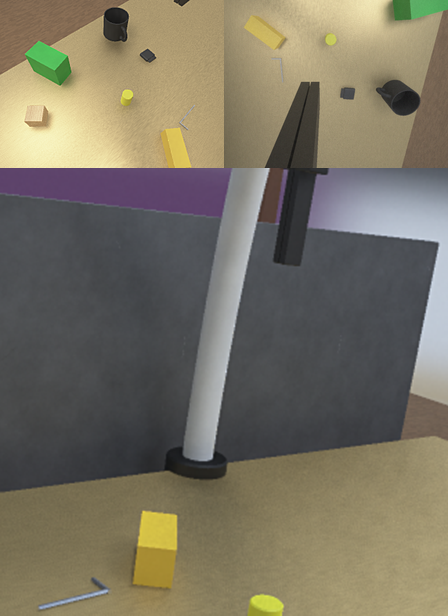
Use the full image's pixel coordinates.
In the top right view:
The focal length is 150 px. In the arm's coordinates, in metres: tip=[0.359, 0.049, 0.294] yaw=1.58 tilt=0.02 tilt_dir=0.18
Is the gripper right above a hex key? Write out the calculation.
Hex key: at (281, 67)
Where the gripper would land: (320, 42)
Gap right in the image ~ -0.122 m
Gap up in the image ~ -0.076 m
Image right, in the arm's axes = (cos(yaw), sin(yaw)) = (cos(1.58), sin(1.58)) = (-0.009, 1.000)
Image up, in the arm's axes = (-sin(yaw), cos(yaw)) = (-1.000, -0.009)
Move = gap right * image right + gap up * image up = -0.122 * (-0.009, 1.000) + (-0.076) * (-1.000, -0.009) = (0.077, -0.121) m
Goal = tip + move = (0.359, 0.049) + (0.077, -0.121) = (0.436, -0.072) m
Length of the move = sqrt(0.077**2 + (-0.121)**2) = 0.143 m
Lined up (within 0.02 m)? 0.143 >= 0.02, so no
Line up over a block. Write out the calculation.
Block: at (264, 32)
Where the gripper would land: (320, 42)
Gap right in the image ~ -0.146 m
Gap up in the image ~ 0.030 m
Image right, in the arm's axes = (cos(yaw), sin(yaw)) = (cos(1.58), sin(1.58)) = (-0.009, 1.000)
Image up, in the arm's axes = (-sin(yaw), cos(yaw)) = (-1.000, -0.009)
Move = gap right * image right + gap up * image up = -0.146 * (-0.009, 1.000) + 0.030 * (-1.000, -0.009) = (-0.029, -0.146) m
Goal = tip + move = (0.359, 0.049) + (-0.029, -0.146) = (0.330, -0.097) m
Length of the move = sqrt((-0.029)**2 + (-0.146)**2) = 0.149 m
Lined up to begin with (within 0.02 m)? 0.149 >= 0.02, so no
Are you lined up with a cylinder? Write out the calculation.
Cylinder: at (330, 39)
Where the gripper would land: (320, 42)
Gap right in the image ~ 0.029 m
Gap up in the image ~ 0.013 m
Image right, in the arm's axes = (cos(yaw), sin(yaw)) = (cos(1.58), sin(1.58)) = (-0.009, 1.000)
Image up, in the arm's axes = (-sin(yaw), cos(yaw)) = (-1.000, -0.009)
Move = gap right * image right + gap up * image up = 0.029 * (-0.009, 1.000) + 0.013 * (-1.000, -0.009) = (-0.013, 0.029) m
Goal = tip + move = (0.359, 0.049) + (-0.013, 0.029) = (0.346, 0.078) m
Length of the move = sqrt((-0.013)**2 + 0.029**2) = 0.032 m
Lined up (within 0.02 m)? 0.032 >= 0.02, so no
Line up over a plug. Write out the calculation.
Plug: at (347, 93)
Where the gripper would land: (320, 42)
Gap right in the image ~ 0.090 m
Gap up in the image ~ -0.164 m
Image right, in the arm's axes = (cos(yaw), sin(yaw)) = (cos(1.58), sin(1.58)) = (-0.009, 1.000)
Image up, in the arm's axes = (-sin(yaw), cos(yaw)) = (-1.000, -0.009)
Move = gap right * image right + gap up * image up = 0.090 * (-0.009, 1.000) + (-0.164) * (-1.000, -0.009) = (0.163, 0.091) m
Goal = tip + move = (0.359, 0.049) + (0.163, 0.091) = (0.522, 0.140) m
Length of the move = sqrt(0.163**2 + 0.091**2) = 0.187 m
Lined up to begin with (within 0.02 m)? 0.187 >= 0.02, so no
